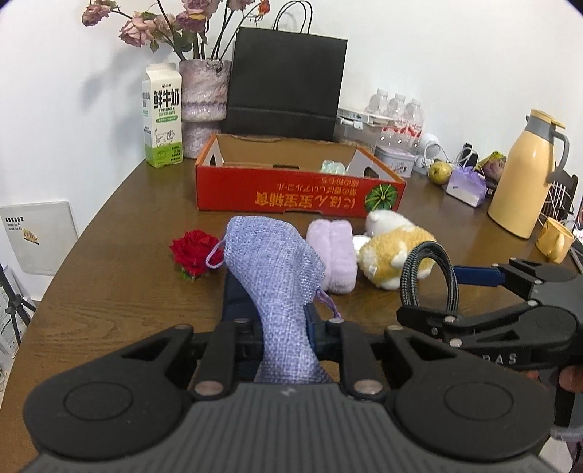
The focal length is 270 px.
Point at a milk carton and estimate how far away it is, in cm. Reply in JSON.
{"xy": [161, 116], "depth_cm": 48.3}
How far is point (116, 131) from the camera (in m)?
0.61
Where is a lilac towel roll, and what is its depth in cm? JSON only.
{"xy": [333, 250], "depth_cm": 27.6}
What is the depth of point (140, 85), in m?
0.56
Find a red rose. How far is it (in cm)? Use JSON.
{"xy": [193, 250], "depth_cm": 26.6}
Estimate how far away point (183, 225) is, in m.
0.35
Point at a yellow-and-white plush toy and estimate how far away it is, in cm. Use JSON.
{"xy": [386, 250], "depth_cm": 27.2}
